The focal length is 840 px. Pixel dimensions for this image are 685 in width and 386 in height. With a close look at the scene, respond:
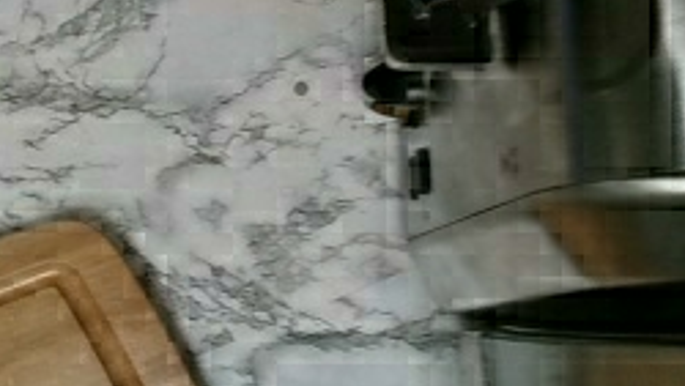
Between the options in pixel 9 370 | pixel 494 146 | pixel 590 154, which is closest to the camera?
pixel 590 154

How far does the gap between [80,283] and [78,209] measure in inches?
1.42

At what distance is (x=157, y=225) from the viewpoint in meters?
0.337

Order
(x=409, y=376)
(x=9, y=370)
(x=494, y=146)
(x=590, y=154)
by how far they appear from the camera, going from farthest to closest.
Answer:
(x=409, y=376) → (x=9, y=370) → (x=494, y=146) → (x=590, y=154)

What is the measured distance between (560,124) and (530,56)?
19 millimetres

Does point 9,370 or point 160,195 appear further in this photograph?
point 160,195

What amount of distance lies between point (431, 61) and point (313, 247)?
14.4 cm

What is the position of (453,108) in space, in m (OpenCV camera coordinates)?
(0.033, -0.025, 0.253)

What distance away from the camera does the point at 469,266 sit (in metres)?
0.260

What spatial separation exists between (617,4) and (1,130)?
0.249 meters

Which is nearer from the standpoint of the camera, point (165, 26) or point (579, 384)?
point (579, 384)

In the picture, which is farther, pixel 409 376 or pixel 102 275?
pixel 409 376

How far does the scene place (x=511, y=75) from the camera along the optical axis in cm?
20.8

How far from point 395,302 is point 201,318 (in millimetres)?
78

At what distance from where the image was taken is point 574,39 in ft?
0.625

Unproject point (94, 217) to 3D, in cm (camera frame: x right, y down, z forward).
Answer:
(-9.9, 1.0, 33.5)

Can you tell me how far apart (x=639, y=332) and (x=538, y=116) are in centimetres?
6.1

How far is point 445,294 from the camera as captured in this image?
11.74 inches

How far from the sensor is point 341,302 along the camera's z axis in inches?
13.38

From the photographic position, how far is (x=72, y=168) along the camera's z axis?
1.105 feet

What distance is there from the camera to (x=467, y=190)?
9.59 inches

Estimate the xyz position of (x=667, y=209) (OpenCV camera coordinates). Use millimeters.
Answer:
(67, 3, 178)

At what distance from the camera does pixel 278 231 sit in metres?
0.342
